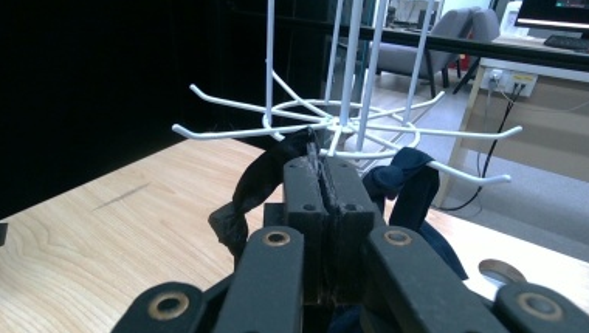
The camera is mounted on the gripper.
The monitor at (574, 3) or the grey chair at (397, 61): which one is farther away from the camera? The grey chair.
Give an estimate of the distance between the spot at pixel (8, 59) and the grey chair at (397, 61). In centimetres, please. 276.6 centimetres.
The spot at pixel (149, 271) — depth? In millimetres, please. 362 millimetres.
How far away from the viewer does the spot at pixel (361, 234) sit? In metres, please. 0.078 metres.
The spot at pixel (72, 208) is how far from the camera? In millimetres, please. 450 millimetres.
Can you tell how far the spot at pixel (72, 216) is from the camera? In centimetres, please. 43.7 centimetres.
